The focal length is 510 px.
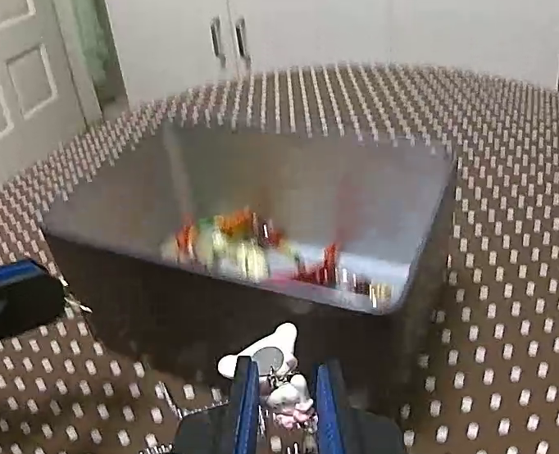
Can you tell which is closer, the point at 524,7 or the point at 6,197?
the point at 6,197

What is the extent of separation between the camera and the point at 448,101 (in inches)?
15.59

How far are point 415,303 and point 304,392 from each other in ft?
0.156

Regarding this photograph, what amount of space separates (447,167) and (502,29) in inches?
31.00

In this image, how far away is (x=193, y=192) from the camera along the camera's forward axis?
0.872ft

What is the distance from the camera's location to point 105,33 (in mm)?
2260

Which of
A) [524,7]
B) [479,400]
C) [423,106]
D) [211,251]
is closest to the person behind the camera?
[479,400]

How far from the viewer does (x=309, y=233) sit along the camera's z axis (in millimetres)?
248

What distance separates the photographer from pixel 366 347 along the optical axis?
5.47 inches

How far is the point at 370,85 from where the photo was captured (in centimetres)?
43.7

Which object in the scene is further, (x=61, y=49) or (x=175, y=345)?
(x=61, y=49)

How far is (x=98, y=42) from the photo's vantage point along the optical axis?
2216 mm

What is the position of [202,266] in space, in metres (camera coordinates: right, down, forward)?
(-0.023, 0.012, 0.151)

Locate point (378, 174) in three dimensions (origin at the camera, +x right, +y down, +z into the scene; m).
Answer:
(0.042, -0.022, 0.212)

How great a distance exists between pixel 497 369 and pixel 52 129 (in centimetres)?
226.7

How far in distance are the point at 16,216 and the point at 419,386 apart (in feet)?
0.946

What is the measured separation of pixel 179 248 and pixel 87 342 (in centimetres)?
6.5

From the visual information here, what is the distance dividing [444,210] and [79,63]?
238.4 centimetres

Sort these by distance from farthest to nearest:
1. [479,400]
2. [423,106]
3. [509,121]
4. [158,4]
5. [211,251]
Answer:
[158,4] → [423,106] → [509,121] → [211,251] → [479,400]

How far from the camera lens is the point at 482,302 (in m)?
0.213

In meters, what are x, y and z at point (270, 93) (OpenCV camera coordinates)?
(-0.008, -0.120, 0.444)

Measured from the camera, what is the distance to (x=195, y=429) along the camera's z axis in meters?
0.092

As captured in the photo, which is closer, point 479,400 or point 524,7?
point 479,400
